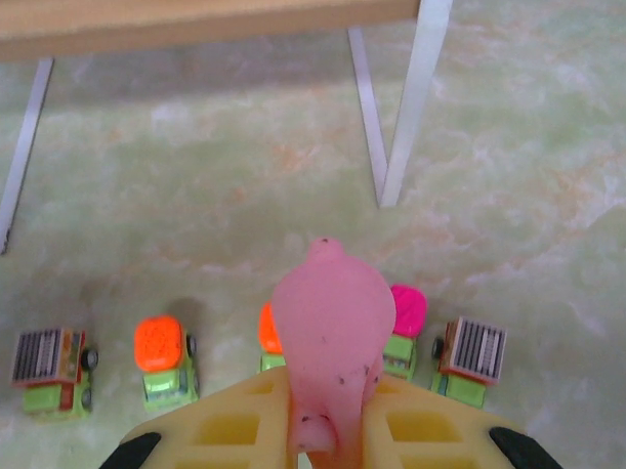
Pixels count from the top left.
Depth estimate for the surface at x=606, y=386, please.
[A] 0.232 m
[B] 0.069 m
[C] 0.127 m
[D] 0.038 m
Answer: A
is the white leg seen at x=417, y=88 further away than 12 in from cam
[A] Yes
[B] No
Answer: B
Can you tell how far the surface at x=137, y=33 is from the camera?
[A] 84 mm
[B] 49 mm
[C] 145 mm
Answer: C
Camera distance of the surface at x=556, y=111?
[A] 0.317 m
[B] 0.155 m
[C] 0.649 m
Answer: A
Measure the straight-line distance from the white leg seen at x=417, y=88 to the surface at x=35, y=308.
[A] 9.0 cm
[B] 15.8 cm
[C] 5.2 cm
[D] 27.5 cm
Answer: D
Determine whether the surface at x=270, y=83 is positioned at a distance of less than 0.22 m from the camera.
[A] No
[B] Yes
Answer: A
